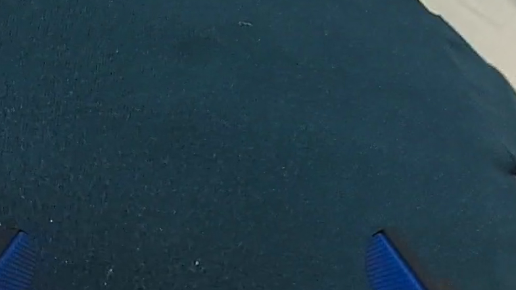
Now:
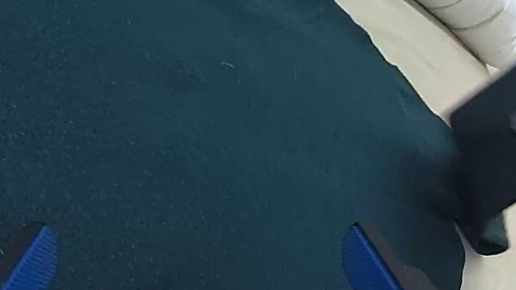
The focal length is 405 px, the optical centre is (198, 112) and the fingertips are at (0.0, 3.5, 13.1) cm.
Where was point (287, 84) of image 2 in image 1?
[315, 39]
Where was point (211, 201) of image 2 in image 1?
[230, 165]
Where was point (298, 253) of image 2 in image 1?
[334, 218]
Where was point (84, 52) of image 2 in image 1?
[84, 26]
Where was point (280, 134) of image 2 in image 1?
[309, 90]
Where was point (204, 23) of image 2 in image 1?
out of view
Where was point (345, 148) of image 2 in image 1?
[386, 102]
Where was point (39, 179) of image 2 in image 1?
[38, 150]
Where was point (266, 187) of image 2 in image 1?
[295, 147]
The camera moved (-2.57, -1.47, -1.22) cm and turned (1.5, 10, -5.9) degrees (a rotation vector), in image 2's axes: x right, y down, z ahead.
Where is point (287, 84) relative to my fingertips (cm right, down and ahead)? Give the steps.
In image 1: (315, 39)
Lens distortion: too large to triangulate
Depth ≈ 26.9 cm
Right of the camera ≈ 6.1 cm
Down from the camera ≈ -1.9 cm
Offset = (right, down, depth) - fingertips = (6.1, -1.9, 26.9) - (0.0, 3.5, 13.1) = (6.1, -5.4, 13.8) cm
Is that point where the fingertips would close? no
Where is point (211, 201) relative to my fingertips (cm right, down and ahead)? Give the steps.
In image 1: (230, 165)
Lens distortion: small
Without the rotation = (230, 165) rotated by (-1.5, -10, 5.9) degrees = (153, 175)
Parallax in x = 153 - 211 = -58 px
Pixels from centre = 153 - 198 = -45 px
Depth = (focal length × move right - pixels from centre × move ahead) / parallax = (405 × (-2.57) - (-45) × (-1.22)) / (-58) = (-1040.85 - 54.9) / (-58) = -1095.75 / (-58) = 18.9 cm
Right of the camera = (x - centre x) × depth / focal length = (211 - 198) × 18.9 / 405 = 0.6 cm
Down from the camera = (y - centre y) × depth / focal length = (201 - 112) × 18.9 / 405 = 4.2 cm
Offset = (right, down, depth) - fingertips = (0.6, 4.2, 18.9) - (0.0, 3.5, 13.1) = (0.6, 0.7, 5.8) cm
Is that point where the fingertips would close? no
